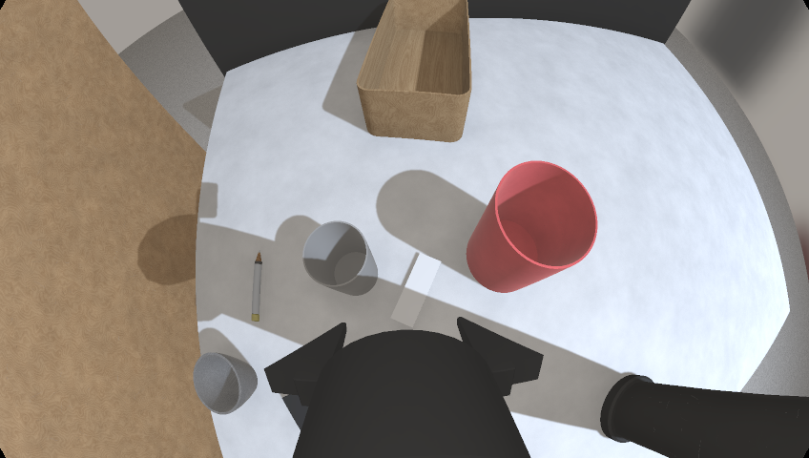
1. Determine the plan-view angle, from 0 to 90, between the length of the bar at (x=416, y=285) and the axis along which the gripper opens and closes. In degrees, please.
63
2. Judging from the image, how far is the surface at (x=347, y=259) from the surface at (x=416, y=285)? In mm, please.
82
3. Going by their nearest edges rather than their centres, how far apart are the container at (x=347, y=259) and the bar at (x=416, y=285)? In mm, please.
31
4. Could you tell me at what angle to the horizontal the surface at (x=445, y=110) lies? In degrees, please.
90
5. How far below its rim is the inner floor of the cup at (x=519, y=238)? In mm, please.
123
